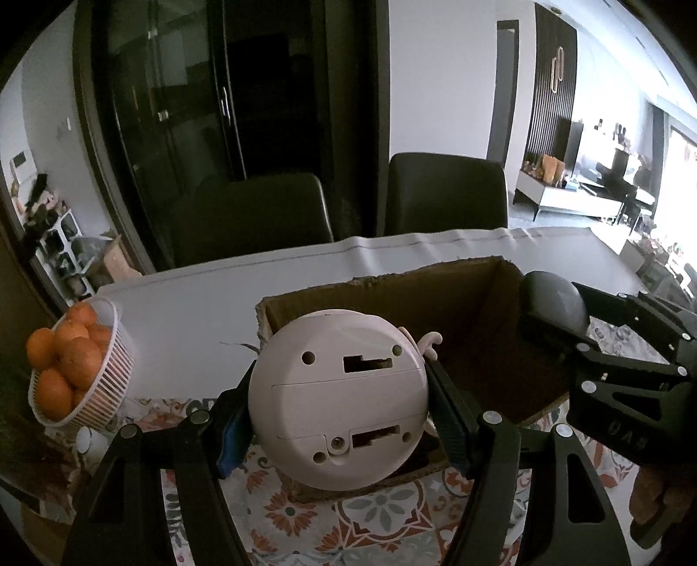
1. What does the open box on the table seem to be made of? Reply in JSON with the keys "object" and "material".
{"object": "open box", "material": "cardboard"}
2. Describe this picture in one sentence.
A black gripper holds a round, pale pink plastic device over an open cardboard box on a dining table, with a basket of orange fruit to the left and two dark chairs behind.
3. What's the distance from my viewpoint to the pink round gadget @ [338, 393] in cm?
Looking through the camera, the pink round gadget @ [338, 393] is about 8.4 cm away.
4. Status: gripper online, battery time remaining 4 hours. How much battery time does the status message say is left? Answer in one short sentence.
The status message says 4 hours of battery time remain.
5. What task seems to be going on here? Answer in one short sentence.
A gripper seems to be moving a round pale device into or out of a box.
